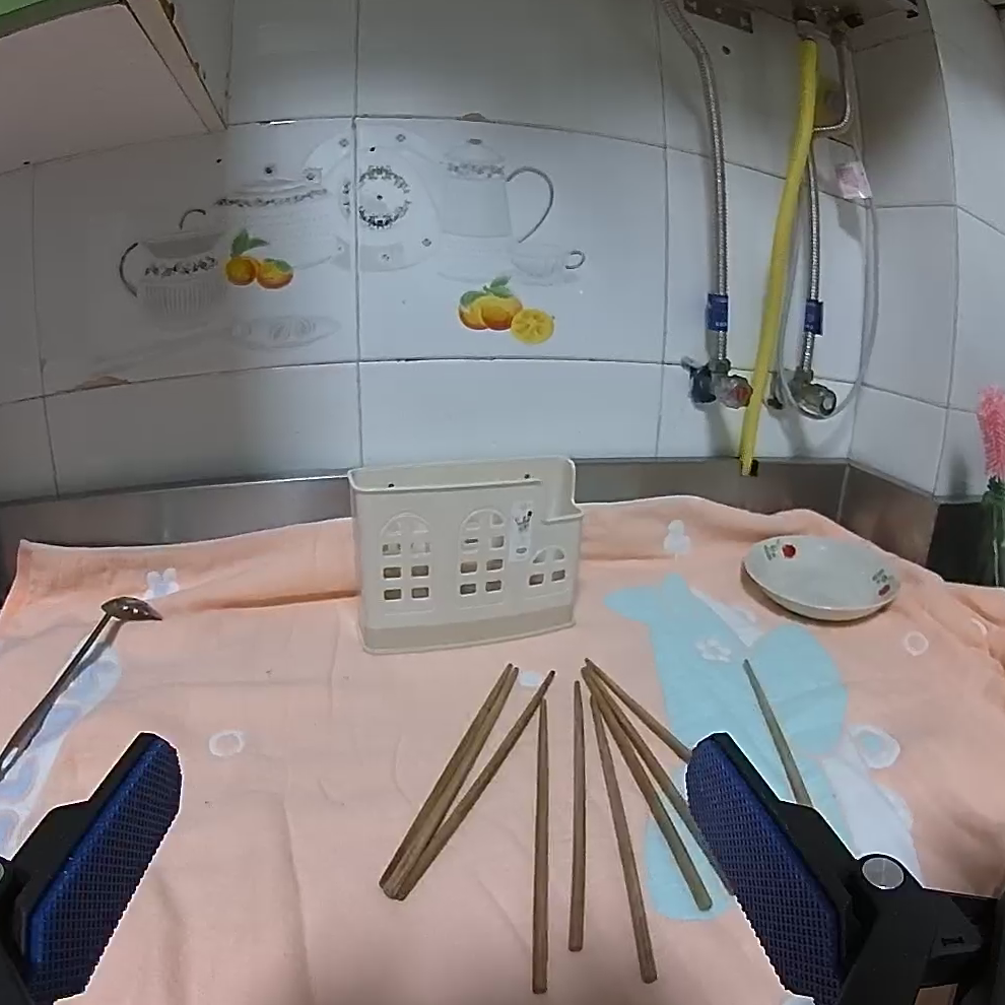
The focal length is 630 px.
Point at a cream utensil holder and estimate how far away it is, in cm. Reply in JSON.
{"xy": [467, 552], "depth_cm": 49.5}
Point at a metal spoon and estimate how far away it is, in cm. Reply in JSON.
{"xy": [57, 685], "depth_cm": 42.6}
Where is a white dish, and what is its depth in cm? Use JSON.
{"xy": [819, 578], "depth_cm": 61.0}
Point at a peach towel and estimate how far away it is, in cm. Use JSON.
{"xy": [265, 1002], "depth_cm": 22.7}
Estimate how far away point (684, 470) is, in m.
0.66
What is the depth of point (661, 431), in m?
0.66
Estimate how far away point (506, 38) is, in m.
0.46
